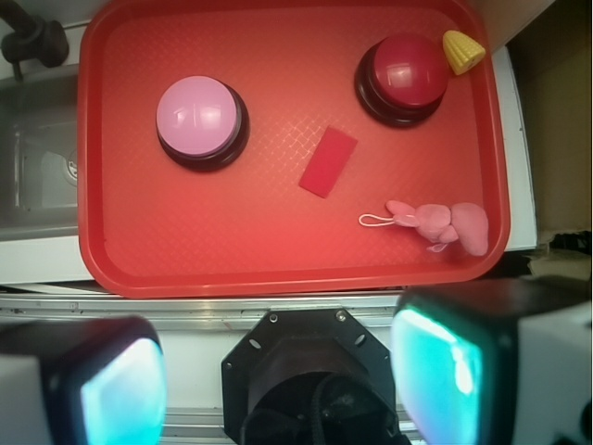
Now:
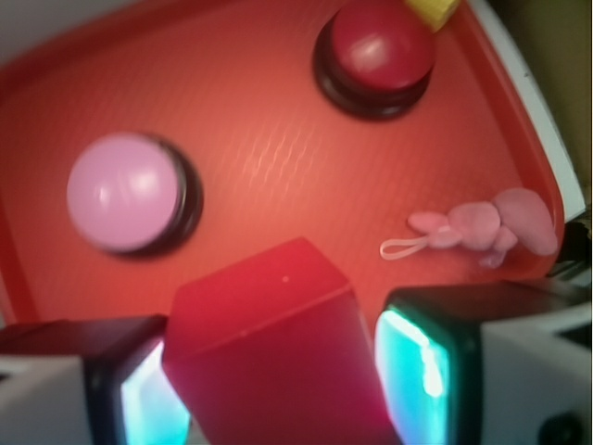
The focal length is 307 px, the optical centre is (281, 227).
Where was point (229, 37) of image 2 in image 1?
[302, 32]
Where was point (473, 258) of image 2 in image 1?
[426, 247]
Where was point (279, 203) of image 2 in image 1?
[298, 161]
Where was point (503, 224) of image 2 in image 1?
[451, 224]
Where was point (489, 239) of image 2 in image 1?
[438, 231]
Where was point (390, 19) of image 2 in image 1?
[419, 55]
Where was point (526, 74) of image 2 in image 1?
[521, 129]
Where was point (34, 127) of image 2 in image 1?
[141, 52]
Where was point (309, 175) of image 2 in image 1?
[326, 149]
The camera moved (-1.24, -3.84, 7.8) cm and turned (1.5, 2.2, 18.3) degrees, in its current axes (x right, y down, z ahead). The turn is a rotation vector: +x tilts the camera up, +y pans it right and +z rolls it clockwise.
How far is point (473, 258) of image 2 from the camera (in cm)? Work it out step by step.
Same point in image 1: (426, 247)
Lens distortion: small
Corrected for the turn = (426, 247) rotated by (-1.5, -2.2, -18.3) degrees = (412, 211)
Disparity in x = 412 − 473 = -61 px
Pixels from centre = 412 − 281 = 131 px
Depth = (focal length × move right − pixels from centre × move ahead) / disparity = (307 × (-1.24) − 131 × 7.8) / (-61) = (-380.68 − 1021.8) / (-61) = -1402.48 / (-61) = 23.0 cm
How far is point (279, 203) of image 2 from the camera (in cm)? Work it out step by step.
Same point in image 1: (298, 161)
Lens distortion: small
Corrected for the turn = (298, 161) rotated by (-1.5, -2.2, -18.3) degrees = (266, 169)
Disparity in y = 169 − 203 = -34 px
Pixels from centre = 169 − 227 = -58 px
Depth = (focal length × move down − pixels from centre × move ahead) / disparity = (307 × (-3.84) − (-58) × 7.8) / (-34) = (-1178.88 − (-452.4)) / (-34) = -726.48 / (-34) = 21.4 cm
